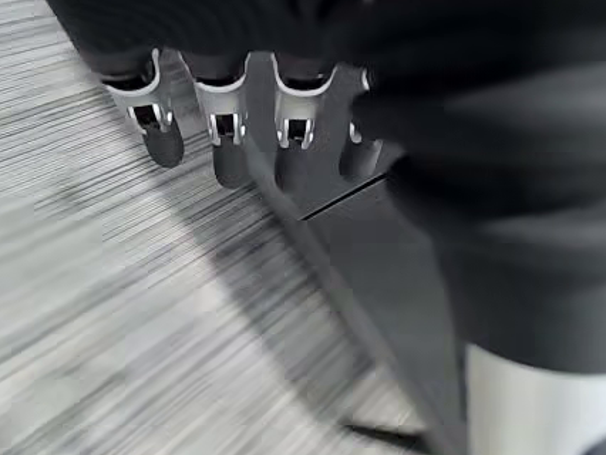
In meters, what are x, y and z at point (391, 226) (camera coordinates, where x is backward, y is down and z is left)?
(-0.362, 0.000, -0.070)

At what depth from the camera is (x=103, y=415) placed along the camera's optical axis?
51.5 centimetres

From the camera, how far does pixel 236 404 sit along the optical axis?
2.012 feet

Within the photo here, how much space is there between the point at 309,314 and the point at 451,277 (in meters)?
0.66

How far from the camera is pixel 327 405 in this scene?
0.70 m

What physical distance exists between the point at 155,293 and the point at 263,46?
560 millimetres

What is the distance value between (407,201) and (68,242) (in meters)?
0.56

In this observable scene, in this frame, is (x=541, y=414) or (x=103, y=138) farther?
(x=103, y=138)

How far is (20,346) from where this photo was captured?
486 millimetres

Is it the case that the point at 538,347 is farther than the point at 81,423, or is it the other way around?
the point at 81,423

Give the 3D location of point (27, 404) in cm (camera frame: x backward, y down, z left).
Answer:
(-47.6, 20.0, 31.0)

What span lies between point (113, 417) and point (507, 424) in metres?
0.55

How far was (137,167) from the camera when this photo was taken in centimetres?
62.5

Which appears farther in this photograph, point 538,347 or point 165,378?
point 165,378

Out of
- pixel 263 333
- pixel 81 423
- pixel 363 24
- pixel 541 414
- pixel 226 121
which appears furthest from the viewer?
pixel 263 333

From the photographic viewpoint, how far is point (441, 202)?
0.07m

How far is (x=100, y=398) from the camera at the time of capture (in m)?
0.52

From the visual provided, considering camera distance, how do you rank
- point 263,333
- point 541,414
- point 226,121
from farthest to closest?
point 263,333 → point 226,121 → point 541,414

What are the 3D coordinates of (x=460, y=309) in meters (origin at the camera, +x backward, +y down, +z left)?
(-0.088, 0.016, -0.030)

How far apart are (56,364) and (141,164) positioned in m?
0.29

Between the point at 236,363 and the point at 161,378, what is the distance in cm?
11.1

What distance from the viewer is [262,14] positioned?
0.234 feet

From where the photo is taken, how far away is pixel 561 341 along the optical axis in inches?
3.03
